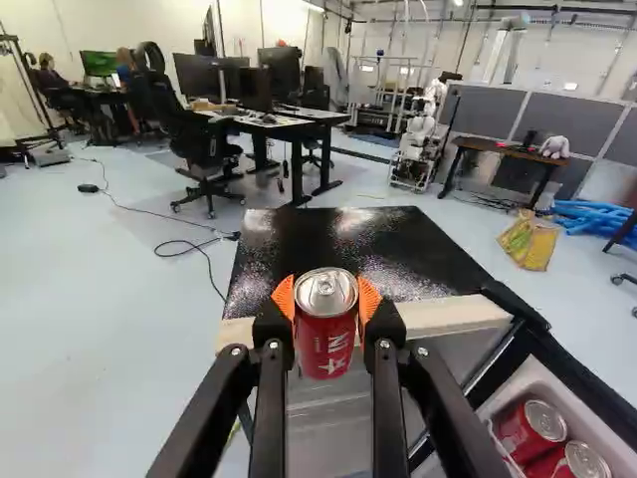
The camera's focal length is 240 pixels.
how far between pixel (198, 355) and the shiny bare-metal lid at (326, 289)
117.6 cm
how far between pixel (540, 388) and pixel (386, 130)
606.8 cm
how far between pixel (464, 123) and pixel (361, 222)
324.9 cm
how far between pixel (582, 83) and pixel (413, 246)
860.0 cm
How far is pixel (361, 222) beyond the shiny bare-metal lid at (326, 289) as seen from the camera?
41.1 cm
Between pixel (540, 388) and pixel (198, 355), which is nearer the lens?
Pixel (540, 388)
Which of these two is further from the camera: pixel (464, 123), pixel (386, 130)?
Pixel (386, 130)
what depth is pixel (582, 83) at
538.9 cm
